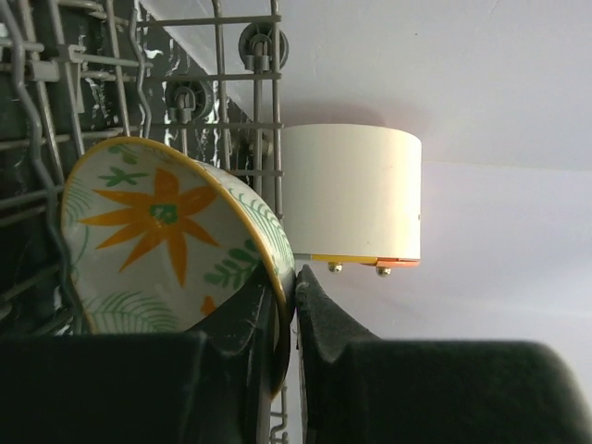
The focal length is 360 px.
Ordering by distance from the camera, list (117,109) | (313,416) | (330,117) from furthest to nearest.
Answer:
(330,117), (117,109), (313,416)

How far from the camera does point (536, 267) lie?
0.624 meters

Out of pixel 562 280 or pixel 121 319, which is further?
pixel 562 280

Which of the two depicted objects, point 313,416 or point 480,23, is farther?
point 480,23

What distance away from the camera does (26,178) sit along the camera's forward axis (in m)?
0.151

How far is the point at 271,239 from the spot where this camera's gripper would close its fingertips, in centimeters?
3.0

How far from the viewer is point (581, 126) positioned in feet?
1.460

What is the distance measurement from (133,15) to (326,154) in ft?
0.908

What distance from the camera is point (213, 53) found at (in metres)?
0.320

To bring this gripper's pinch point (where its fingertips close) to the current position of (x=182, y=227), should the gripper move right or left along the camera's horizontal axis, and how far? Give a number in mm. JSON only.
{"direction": "left", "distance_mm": 46}

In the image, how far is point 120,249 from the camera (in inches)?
6.53

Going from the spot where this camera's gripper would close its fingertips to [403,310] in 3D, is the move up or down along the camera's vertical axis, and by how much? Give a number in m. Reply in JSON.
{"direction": "down", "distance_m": 0.134}

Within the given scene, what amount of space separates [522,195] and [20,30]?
71.0cm

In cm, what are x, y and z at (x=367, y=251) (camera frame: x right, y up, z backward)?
(9.4, -3.2, -43.3)

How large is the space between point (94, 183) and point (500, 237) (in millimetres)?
663

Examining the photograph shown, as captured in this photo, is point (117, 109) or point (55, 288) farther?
point (117, 109)

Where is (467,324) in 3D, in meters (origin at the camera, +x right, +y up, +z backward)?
(0.315, -0.175, -0.635)

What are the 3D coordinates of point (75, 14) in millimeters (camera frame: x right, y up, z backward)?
(-101, 100, -170)

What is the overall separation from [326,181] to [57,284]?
0.326m

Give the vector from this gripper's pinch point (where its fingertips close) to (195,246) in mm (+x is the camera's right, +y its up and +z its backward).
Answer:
(-40, 9, -14)

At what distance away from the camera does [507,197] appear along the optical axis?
0.633 meters

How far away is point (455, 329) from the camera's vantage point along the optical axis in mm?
636

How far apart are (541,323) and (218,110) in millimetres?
637

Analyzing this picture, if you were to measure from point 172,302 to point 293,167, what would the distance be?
32.2 cm

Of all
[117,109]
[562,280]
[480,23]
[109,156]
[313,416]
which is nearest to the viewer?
[313,416]

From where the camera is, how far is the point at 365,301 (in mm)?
654

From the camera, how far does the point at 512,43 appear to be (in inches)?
11.37
